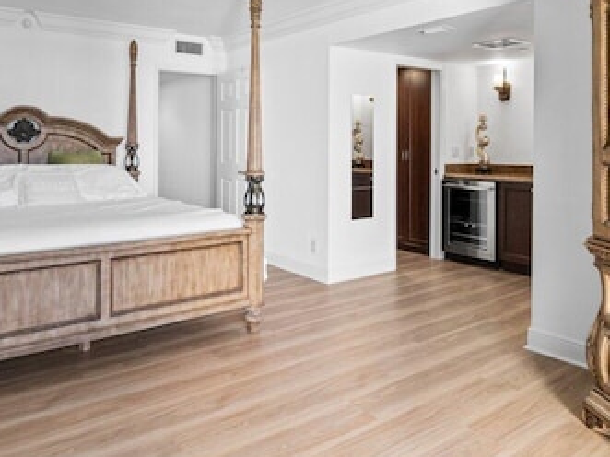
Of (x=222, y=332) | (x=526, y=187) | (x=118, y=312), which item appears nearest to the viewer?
(x=118, y=312)

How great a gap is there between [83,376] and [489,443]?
6.76 feet

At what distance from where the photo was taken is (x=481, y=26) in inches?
160

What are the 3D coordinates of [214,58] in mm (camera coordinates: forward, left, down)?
(5988, 1076, -2026)

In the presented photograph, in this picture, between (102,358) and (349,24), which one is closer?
(102,358)

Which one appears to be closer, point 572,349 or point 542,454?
point 542,454

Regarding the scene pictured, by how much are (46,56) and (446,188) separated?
4432 millimetres

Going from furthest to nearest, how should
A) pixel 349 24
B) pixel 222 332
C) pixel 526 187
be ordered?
1. pixel 526 187
2. pixel 349 24
3. pixel 222 332

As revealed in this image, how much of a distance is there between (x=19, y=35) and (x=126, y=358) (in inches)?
133

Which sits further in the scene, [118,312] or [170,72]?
[170,72]

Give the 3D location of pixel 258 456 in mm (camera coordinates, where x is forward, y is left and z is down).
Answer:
(2280, 199, 912)

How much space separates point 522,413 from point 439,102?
13.1ft

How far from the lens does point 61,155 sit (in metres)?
4.78

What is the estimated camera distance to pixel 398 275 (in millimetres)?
5294

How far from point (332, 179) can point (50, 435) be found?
3.18 metres

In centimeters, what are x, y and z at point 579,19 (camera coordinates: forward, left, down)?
(303, -157, -121)

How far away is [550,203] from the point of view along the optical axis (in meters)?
3.34

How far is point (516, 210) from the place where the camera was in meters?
5.38

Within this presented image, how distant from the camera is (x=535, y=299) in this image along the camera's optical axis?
3494mm

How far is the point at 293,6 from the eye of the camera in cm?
456

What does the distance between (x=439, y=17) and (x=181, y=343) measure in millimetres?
2894

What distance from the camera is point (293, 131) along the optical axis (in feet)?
17.0

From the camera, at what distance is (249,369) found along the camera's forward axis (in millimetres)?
3096
